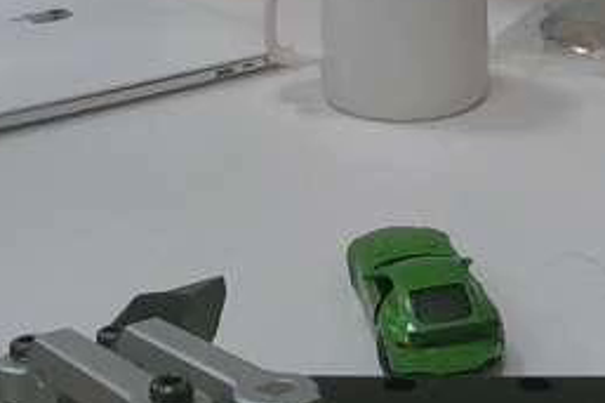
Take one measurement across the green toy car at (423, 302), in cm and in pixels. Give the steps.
True span ≈ 3.5 cm
Edges: (373, 321), (477, 282)
Apparent span = √((477 - 373)² + (321 - 282)²) = 111 px
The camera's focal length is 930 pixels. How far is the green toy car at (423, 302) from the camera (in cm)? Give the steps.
Distance from the camera = focal length × true span / apparent span = 930 × 3.5 / 111 = 29.3 cm
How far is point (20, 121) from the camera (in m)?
0.471
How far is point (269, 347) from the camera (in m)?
0.301
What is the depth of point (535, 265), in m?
0.349
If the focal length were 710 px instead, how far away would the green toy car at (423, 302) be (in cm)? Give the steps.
Distance from the camera = focal length × true span / apparent span = 710 × 3.5 / 111 = 22.4 cm
